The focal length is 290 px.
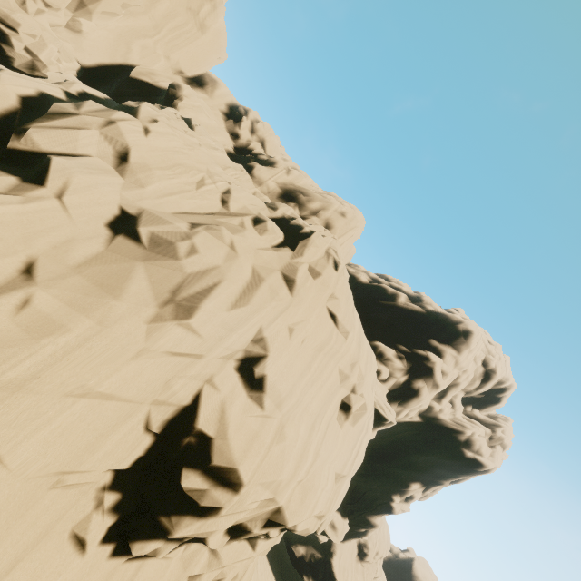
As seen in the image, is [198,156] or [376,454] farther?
[376,454]

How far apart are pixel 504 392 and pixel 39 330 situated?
44.7m

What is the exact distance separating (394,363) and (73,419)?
24408 millimetres

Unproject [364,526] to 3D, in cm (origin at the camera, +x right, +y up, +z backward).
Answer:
(973, -3111, -3822)

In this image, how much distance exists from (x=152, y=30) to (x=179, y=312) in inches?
1153

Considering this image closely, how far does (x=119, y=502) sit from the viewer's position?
8094 mm

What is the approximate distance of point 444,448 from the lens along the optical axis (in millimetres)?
31812

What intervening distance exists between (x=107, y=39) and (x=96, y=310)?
27.6 metres

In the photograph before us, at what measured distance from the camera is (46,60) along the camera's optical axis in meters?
19.0

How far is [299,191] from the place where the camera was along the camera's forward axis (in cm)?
2303

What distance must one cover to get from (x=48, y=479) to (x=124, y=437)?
166 cm

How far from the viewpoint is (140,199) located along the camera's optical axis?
10102 mm

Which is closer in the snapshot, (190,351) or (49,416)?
(49,416)

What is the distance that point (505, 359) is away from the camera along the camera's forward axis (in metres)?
34.5

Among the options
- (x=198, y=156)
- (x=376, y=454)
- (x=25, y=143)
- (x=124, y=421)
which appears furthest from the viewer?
(x=376, y=454)

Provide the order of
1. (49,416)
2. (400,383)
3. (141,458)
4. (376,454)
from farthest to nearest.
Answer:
(376,454) > (400,383) > (141,458) > (49,416)

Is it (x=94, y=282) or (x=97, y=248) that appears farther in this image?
(x=97, y=248)

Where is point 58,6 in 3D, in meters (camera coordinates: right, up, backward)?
(-13.76, 16.83, -17.23)

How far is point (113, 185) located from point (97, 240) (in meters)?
2.52

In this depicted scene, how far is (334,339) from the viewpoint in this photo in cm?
1248

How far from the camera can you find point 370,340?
90.4ft

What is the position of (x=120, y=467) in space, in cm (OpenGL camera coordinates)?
(-467, -484, -796)

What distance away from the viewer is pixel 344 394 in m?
13.3
